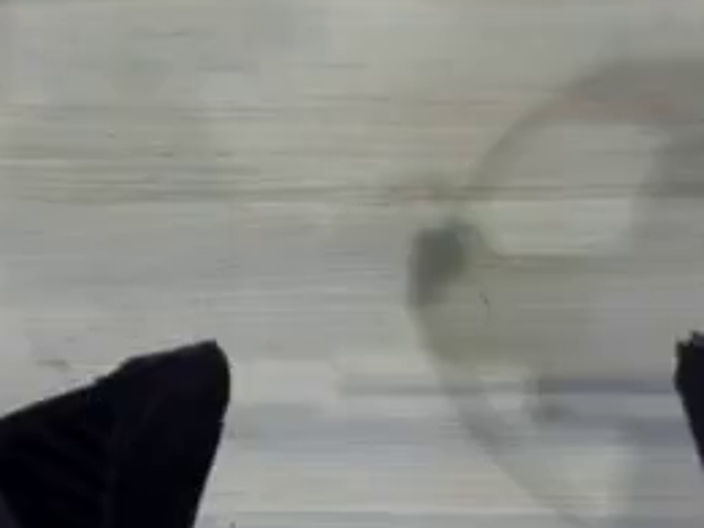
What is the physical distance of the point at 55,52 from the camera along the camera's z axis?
18.27 inches

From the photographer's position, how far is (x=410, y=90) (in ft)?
1.441

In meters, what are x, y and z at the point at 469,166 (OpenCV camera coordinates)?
(0.053, -0.043, 0.438)

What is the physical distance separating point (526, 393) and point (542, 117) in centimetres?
12.4

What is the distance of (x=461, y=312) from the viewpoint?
0.445 meters

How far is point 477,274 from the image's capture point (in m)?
0.442

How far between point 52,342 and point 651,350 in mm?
276

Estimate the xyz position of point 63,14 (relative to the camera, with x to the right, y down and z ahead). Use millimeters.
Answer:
(-128, -112, 462)

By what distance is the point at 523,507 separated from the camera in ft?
1.471

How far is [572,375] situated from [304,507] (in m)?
0.140

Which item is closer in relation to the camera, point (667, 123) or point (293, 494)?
point (667, 123)

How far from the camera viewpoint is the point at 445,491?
45.4 centimetres

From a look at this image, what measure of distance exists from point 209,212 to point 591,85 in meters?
0.180

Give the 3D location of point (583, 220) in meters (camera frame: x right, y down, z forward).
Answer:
(0.103, -0.019, 0.432)

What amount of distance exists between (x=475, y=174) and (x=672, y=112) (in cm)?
9.0

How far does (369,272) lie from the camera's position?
450 mm

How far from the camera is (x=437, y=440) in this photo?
0.452m

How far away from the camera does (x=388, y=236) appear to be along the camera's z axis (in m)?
0.447

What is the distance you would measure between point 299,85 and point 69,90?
0.106m
